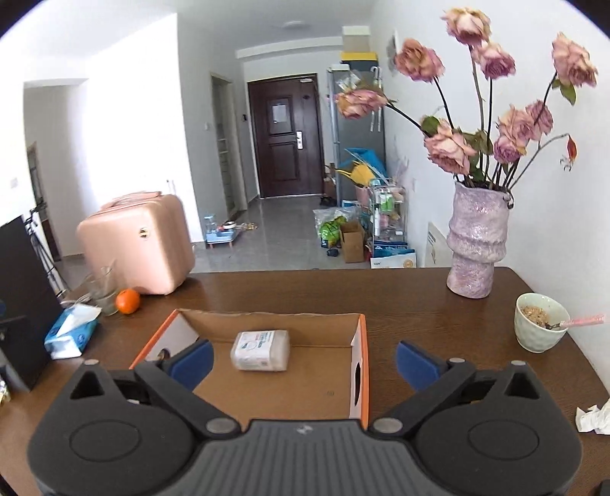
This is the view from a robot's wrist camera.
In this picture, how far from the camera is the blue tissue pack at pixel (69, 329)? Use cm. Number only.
44.1
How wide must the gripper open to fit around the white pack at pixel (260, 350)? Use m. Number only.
0.064
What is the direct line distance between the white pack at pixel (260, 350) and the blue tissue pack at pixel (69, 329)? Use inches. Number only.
17.3
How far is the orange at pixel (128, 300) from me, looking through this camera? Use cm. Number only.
57.7
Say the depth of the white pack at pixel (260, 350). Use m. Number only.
0.410
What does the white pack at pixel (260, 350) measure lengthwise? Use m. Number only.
0.092
